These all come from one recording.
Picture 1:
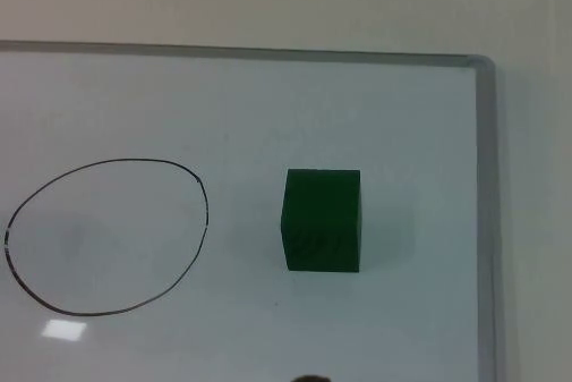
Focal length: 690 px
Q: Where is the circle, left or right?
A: left
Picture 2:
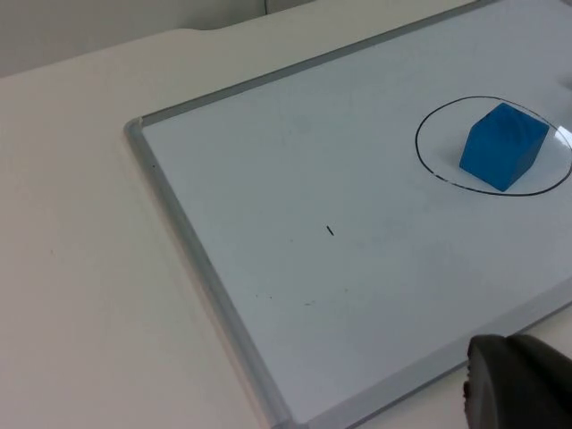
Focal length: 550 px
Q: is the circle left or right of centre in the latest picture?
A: right
